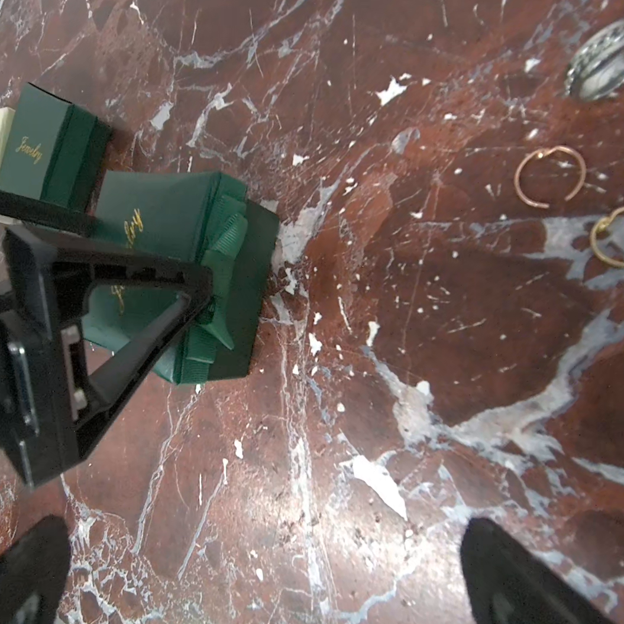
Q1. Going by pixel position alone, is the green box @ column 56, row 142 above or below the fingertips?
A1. Above

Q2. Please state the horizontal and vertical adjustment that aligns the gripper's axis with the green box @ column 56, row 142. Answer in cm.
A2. Left by 14.5 centimeters; up by 5.8 centimeters

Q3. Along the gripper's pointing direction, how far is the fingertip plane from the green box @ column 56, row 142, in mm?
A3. 234 millimeters

